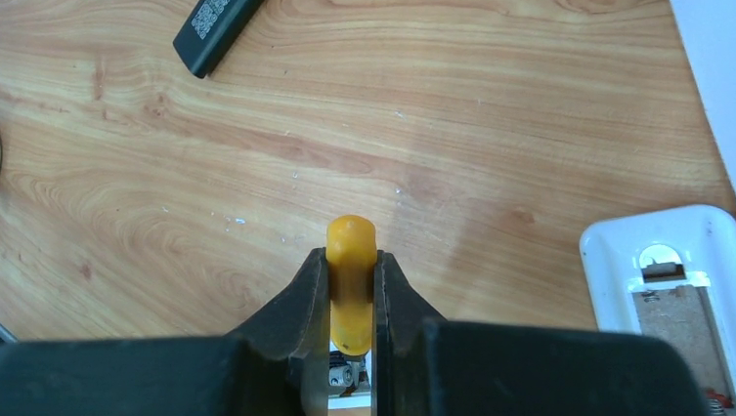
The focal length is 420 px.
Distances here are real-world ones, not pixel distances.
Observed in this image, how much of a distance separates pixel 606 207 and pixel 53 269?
18.31 inches

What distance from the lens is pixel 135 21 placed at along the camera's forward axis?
0.333 m

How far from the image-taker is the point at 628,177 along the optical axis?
17.5cm

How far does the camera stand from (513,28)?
0.196 metres

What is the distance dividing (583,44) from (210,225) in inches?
9.56

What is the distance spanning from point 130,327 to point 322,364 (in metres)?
0.307

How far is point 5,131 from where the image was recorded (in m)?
0.444

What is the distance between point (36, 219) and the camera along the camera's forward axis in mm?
410

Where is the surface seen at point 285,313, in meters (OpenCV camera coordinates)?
(-0.018, 0.023, 0.090)

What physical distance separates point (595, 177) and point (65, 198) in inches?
17.03

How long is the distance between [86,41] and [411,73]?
326 millimetres

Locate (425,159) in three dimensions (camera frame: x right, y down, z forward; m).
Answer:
(0.029, -0.025, 0.216)

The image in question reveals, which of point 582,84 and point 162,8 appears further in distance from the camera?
point 162,8

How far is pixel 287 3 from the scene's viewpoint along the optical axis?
25.9 cm

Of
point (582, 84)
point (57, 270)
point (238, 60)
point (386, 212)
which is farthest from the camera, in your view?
point (57, 270)

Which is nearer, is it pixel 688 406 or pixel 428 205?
pixel 688 406

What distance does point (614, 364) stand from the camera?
3.4 cm

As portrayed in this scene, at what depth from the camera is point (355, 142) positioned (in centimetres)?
23.5

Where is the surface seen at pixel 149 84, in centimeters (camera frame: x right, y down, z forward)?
(-17.3, -9.8, 32.3)

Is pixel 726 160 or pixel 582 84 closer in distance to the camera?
pixel 726 160

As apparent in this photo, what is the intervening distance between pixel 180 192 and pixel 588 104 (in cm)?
26.5

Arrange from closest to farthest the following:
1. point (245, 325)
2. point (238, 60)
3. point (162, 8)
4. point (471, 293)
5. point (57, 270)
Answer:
point (245, 325)
point (471, 293)
point (238, 60)
point (162, 8)
point (57, 270)

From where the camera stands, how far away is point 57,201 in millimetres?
390
